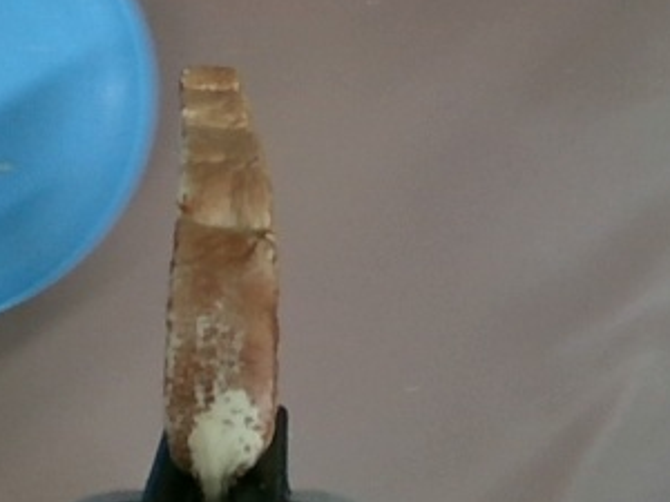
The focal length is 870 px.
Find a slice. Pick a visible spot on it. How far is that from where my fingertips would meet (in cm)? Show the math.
Where the fingertips would meet: pixel (225, 455), depth ≈ 16.4 cm
Slice: pixel (222, 275), depth ≈ 13.8 cm
Forward = object depth − fingertip depth = 13.8 − 16.4 = -2.6 cm
Right of the fingertips ≈ 0.1 cm
Down from the fingertips ≈ -3.9 cm
Total distance = √(forward² + right² + down²) = √((-2.6)² + 0.1² + (-3.9)²) = 4.7 cm
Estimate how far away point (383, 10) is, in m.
0.519
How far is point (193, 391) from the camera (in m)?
0.129
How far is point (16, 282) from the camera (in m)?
0.412
